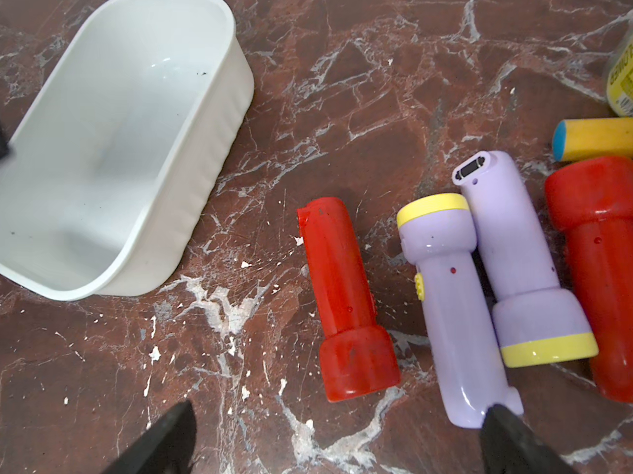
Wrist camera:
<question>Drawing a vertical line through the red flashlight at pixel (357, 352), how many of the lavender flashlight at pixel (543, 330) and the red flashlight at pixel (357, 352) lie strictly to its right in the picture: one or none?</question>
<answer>one</answer>
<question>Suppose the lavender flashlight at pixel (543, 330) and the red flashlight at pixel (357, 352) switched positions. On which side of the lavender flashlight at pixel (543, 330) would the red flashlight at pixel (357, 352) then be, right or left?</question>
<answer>right</answer>
